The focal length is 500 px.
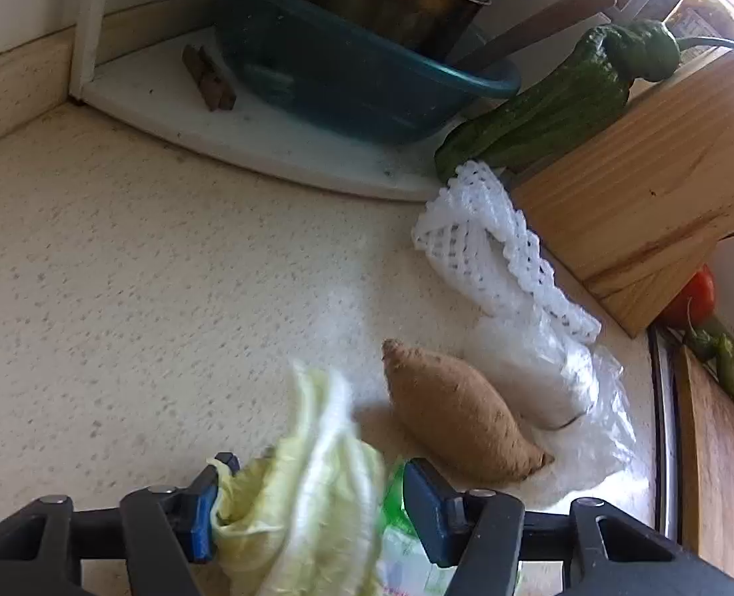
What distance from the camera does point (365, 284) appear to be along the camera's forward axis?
0.244 m

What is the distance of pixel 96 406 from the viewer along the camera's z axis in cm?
14.8

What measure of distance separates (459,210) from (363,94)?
8.8 cm

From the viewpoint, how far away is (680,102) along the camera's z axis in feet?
0.850

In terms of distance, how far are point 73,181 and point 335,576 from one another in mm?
199

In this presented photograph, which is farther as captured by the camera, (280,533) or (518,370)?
(518,370)

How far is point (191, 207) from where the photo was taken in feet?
0.723

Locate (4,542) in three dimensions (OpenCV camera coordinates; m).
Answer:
(-0.062, 0.041, 0.060)

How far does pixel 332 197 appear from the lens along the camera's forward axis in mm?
273

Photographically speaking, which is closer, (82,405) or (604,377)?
(82,405)

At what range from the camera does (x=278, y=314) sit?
0.208 metres

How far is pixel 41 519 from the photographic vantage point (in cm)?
7.0

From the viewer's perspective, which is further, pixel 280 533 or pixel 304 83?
pixel 304 83

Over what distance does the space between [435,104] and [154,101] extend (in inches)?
6.14

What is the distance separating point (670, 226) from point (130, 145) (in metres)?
0.345

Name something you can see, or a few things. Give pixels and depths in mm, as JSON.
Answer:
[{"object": "speckled beige stone countertop", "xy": [131, 302], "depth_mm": 177}, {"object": "white corner shelf", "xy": [266, 136], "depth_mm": 258}]

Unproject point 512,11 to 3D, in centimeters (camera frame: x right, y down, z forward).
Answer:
(10.5, -20.4, 29.8)

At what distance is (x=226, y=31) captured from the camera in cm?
26.0
